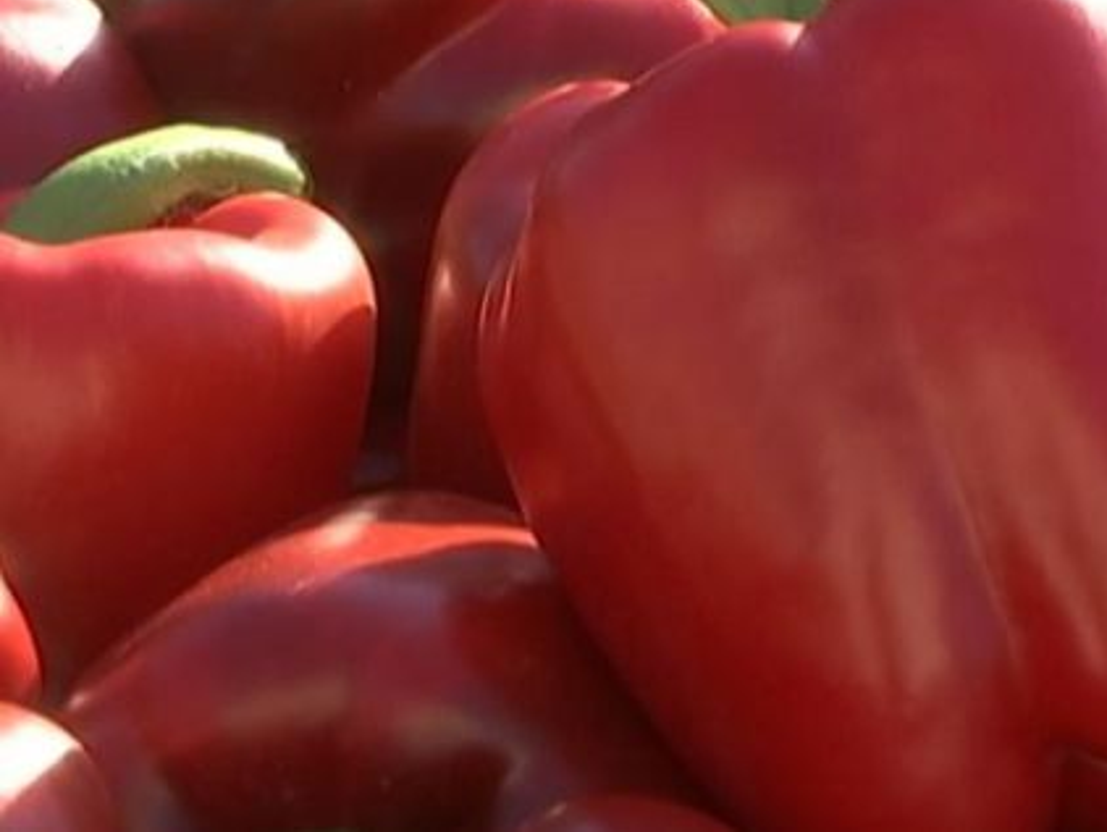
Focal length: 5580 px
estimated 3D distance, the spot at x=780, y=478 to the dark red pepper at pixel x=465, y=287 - 9.5 cm
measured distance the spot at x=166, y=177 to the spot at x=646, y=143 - 9.2 cm
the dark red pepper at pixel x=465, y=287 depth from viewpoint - 65.5 cm
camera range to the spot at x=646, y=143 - 57.8 cm
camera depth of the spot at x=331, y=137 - 72.2 cm
